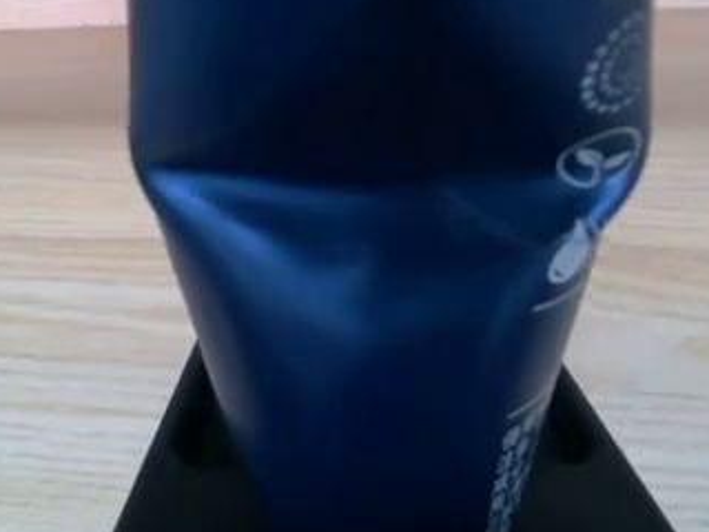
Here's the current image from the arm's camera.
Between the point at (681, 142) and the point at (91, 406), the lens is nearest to the point at (91, 406).
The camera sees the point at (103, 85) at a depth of 35.4 cm.
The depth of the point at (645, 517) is 7.2 cm.
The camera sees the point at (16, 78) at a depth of 37.2 cm.
